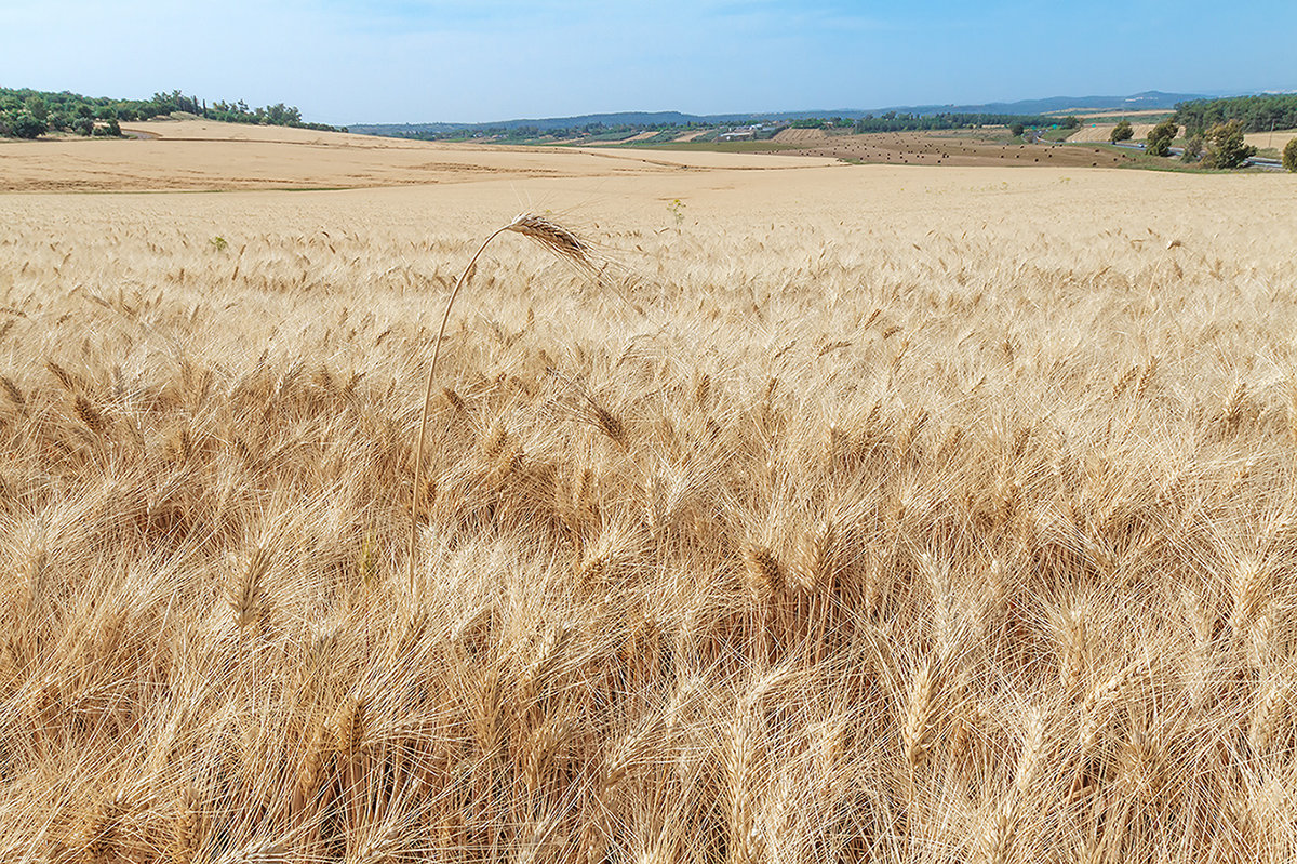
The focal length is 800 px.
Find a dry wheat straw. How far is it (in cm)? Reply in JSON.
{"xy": [545, 239], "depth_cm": 81.6}
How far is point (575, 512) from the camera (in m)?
0.829
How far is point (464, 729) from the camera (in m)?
0.798
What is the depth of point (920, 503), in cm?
82.5
